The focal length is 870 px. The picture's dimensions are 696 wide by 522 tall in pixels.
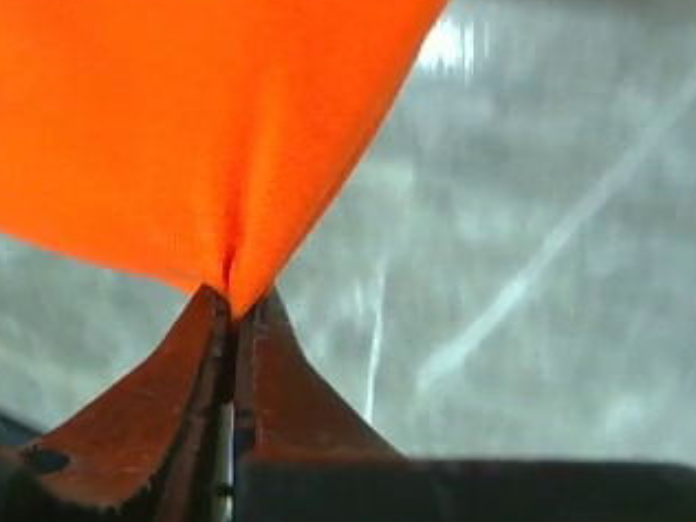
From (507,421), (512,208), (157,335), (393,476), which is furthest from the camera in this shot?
(157,335)

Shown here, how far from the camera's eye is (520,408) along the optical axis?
0.302 meters

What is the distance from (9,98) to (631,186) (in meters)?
0.170

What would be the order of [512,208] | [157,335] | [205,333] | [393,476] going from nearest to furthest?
[393,476], [205,333], [512,208], [157,335]

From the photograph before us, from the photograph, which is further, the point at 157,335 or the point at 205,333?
the point at 157,335

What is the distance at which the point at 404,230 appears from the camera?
0.285 metres

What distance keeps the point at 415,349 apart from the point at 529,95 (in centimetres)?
9.9

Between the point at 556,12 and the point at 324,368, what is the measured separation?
152mm

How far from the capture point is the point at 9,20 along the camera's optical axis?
7.24 inches

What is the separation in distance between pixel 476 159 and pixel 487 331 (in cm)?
6.0

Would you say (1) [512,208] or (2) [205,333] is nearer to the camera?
(2) [205,333]

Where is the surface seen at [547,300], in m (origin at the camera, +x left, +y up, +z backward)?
(-0.062, -0.012, -0.279)

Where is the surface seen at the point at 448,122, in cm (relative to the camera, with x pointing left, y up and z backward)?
(-3.0, 4.2, -26.2)

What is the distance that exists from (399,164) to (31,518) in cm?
24.2

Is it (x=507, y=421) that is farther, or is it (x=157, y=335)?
(x=157, y=335)

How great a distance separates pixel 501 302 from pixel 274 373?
193 millimetres

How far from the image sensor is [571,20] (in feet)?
0.778

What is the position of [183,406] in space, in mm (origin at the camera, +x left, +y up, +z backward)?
(17, -15, -90)

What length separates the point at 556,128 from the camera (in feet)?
0.829

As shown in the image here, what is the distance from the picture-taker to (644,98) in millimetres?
241

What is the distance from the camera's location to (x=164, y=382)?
0.317 feet

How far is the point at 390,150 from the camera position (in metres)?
0.273

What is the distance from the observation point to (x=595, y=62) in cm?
24.0
